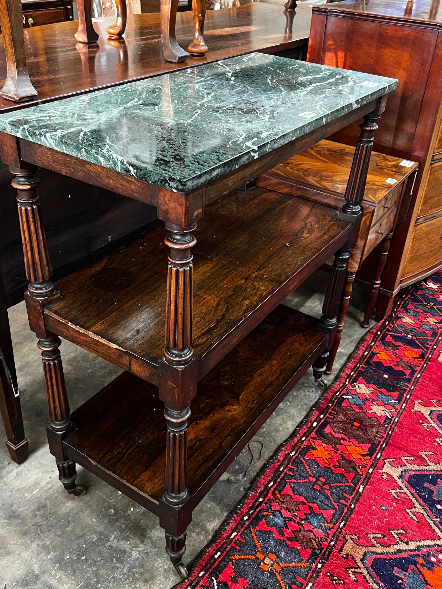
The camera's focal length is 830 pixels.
**What's the distance from my viewpoint to the turned spindle leg located at [177, 376]? No need to be exact.**
Around 6 ft

**So how far away from us is the lower wooden shelf located at [211, 420] in this picture? No need to be exact.**
Around 7 ft

**is the camera less than 3.5 ft away from the surface at [205, 226]
Write 1 for yes and 0 for no.**
0

